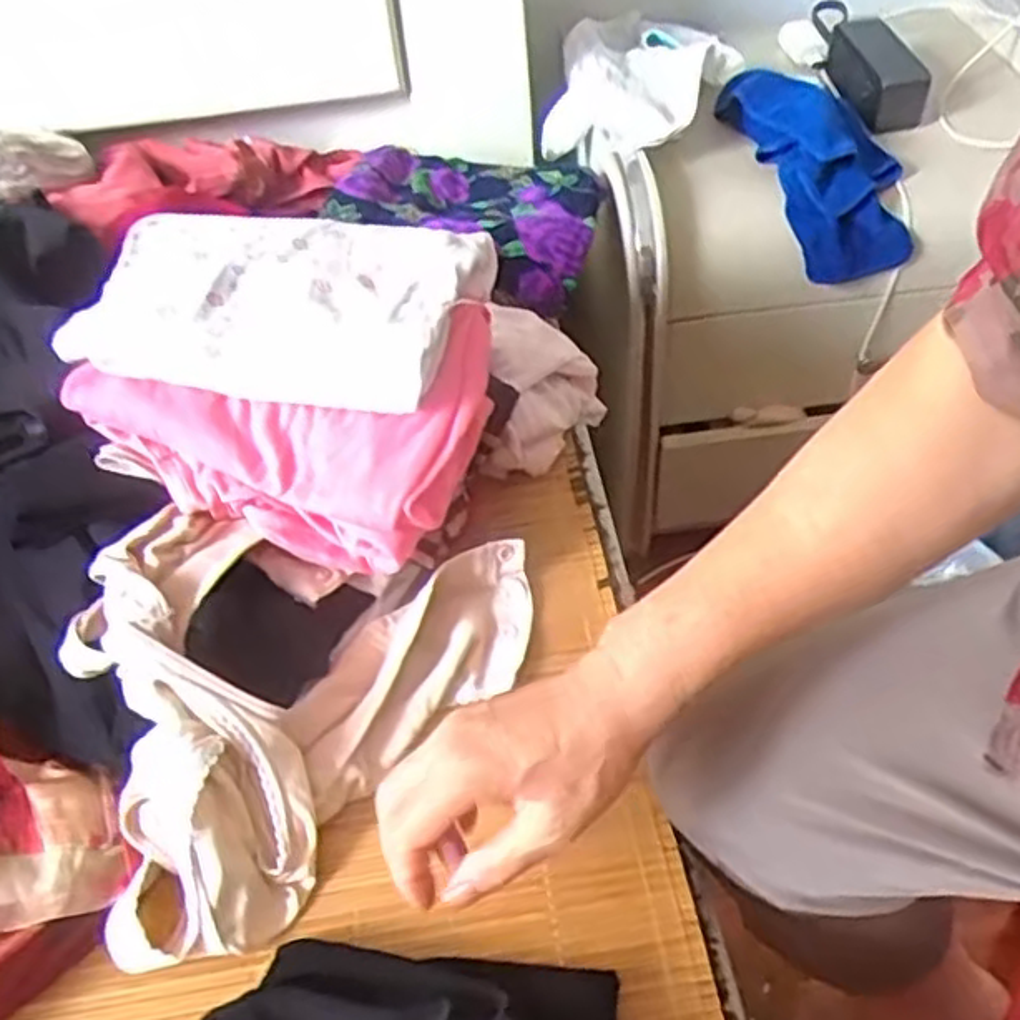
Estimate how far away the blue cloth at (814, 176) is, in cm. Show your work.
Opposite edges: (757, 68), (876, 274)
True size ≈ 21.9 cm
Size in pixels = sqrt((876 - 757)^2 + (274 - 68)^2) = 238 px
Focal length ≈ 940 px
Distance from the camera = focal length * true size / size in pixels = 940 * 21.9 / 238 = 86.5 cm
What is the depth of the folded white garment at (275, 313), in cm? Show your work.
Opposite edges: (60, 327), (441, 363)
True size ≈ 24.3 cm
Size in pixels = sqrt((441 - 60)^2 + (363 - 327)^2) = 383 px
Distance from the camera = focal length * true size / size in pixels = 940 * 24.3 / 383 = 59.6 cm
